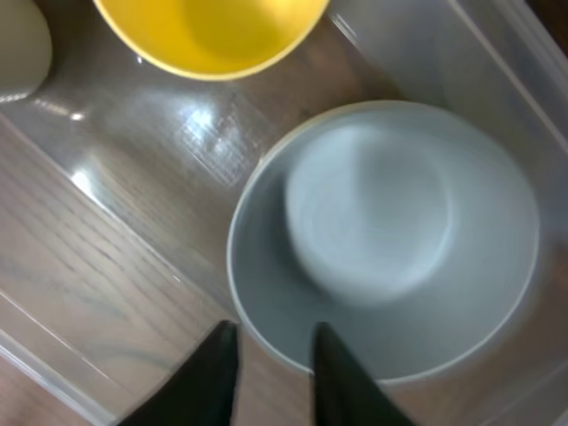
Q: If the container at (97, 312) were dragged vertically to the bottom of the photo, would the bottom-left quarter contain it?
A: yes
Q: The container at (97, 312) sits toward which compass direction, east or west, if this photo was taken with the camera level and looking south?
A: east
